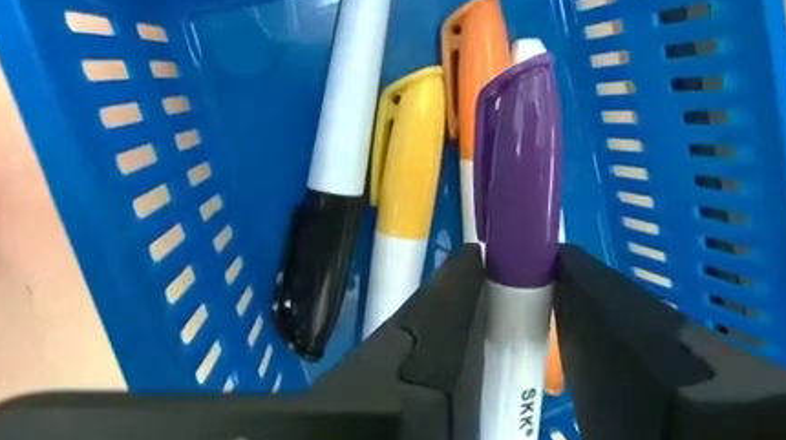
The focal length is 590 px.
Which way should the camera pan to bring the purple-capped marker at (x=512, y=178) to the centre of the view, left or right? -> Right
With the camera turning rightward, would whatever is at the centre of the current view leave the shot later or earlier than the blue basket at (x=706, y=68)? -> Earlier
